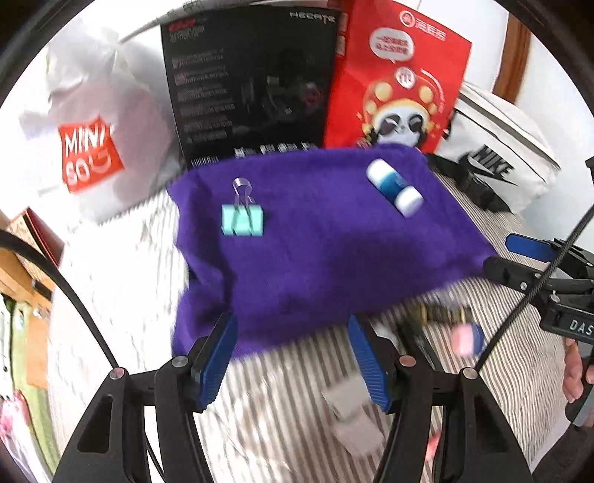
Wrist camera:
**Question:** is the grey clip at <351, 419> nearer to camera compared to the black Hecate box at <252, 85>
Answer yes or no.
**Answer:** Yes.

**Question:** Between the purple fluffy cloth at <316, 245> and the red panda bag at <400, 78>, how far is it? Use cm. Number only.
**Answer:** 27.3

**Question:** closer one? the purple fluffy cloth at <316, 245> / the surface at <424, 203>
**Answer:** purple fluffy cloth at <316, 245>

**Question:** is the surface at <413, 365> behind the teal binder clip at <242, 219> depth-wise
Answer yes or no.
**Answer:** No.

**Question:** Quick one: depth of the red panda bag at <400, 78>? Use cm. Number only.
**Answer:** 21.9

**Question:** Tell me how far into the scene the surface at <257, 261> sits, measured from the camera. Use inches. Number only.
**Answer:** 8.5

